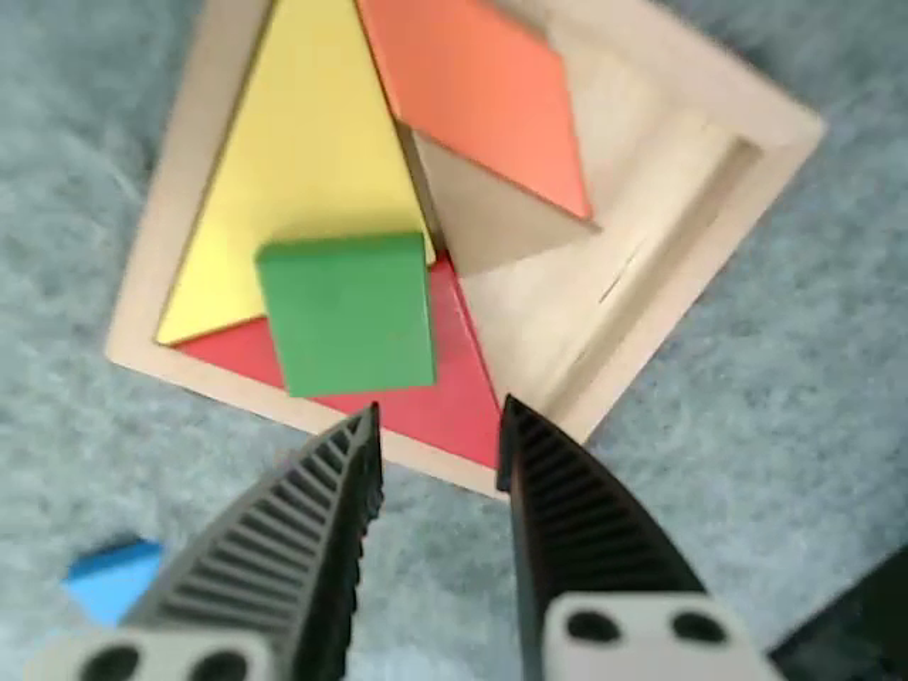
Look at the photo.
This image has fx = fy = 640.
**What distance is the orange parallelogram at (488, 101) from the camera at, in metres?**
It's about 0.114 metres away.

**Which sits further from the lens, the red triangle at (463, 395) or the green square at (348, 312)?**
The red triangle is more distant.

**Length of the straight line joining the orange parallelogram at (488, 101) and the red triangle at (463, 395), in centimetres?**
About 7.1 centimetres.

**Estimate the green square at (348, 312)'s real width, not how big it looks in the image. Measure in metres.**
0.033 metres or so.

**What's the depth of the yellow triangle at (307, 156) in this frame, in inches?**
Roughly 4.6 inches from the viewpoint.

